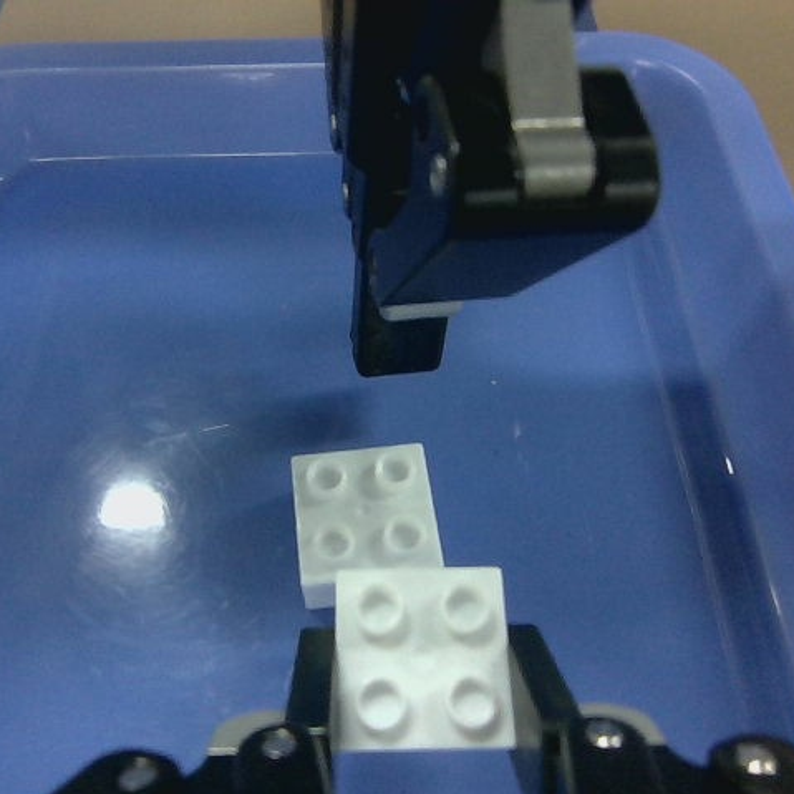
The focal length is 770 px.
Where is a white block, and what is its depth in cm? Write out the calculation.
Location: (363, 501)
Opposite edges: (297, 533), (435, 518)
Size in the image = √((435 − 297)² + (533 − 518)²) = 139 px
True size ≈ 3.1 cm
Depth = focal length × true size ÷ size in the image = 770 × 3.1 ÷ 139 = 17.2 cm
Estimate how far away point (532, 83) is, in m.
0.088
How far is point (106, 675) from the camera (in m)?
0.175
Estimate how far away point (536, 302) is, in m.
0.229
